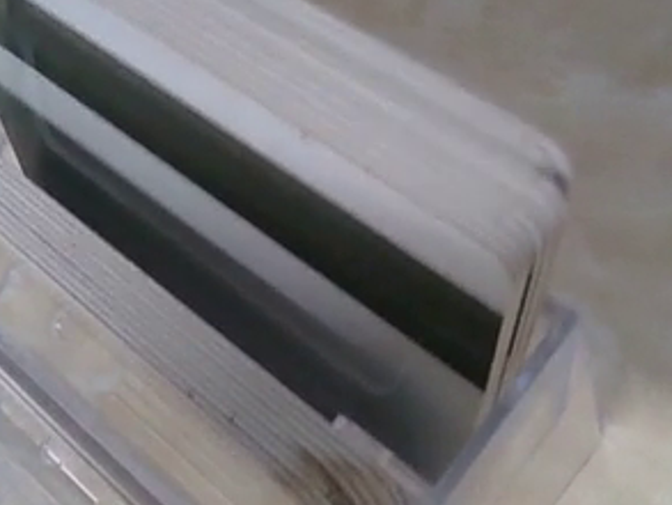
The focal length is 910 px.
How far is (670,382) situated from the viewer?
0.17 metres

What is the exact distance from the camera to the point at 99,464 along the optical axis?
203 millimetres

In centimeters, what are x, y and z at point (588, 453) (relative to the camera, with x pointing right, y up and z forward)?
(4.9, -3.9, 17.4)

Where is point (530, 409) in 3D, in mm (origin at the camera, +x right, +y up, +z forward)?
(39, -31, 180)

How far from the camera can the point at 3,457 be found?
0.691 ft

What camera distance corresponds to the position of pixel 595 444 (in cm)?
17.4

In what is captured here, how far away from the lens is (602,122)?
0.19m

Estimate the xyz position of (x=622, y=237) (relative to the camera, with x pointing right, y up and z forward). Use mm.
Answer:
(58, 3, 185)

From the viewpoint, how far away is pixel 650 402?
17.3 centimetres

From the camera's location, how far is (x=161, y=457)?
7.84 inches

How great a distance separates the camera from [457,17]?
213 millimetres

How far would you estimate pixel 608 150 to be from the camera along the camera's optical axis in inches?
7.56
